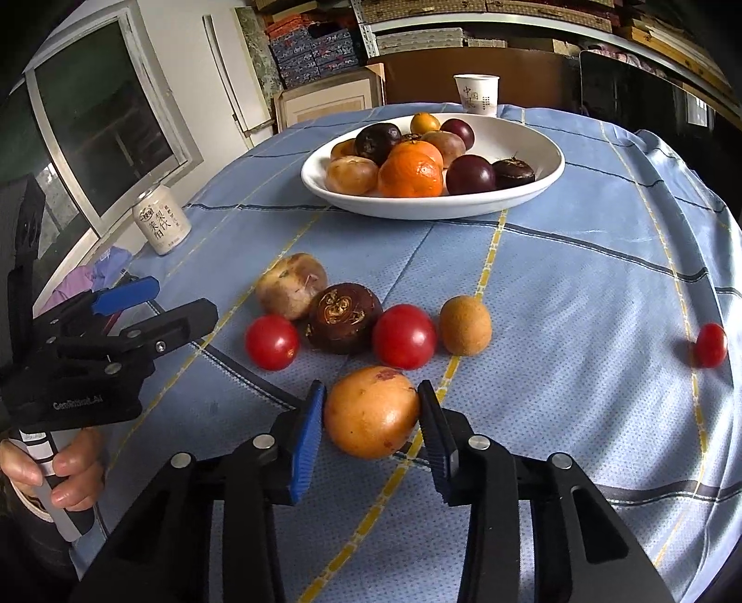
If this scene were split into depth-ordered layers for compositing, would the layer for the white paper cup sit below the layer for the round tan fruit seen at <372, 409>?
Yes
Which would a tape measure from the camera show a bigger reading for, the white paper cup or the round tan fruit seen at <372, 409>?
The white paper cup
Gust hitting the white oval plate seen at <498, 139> on its centre-facing side: would it move left or right in the photo?
Right
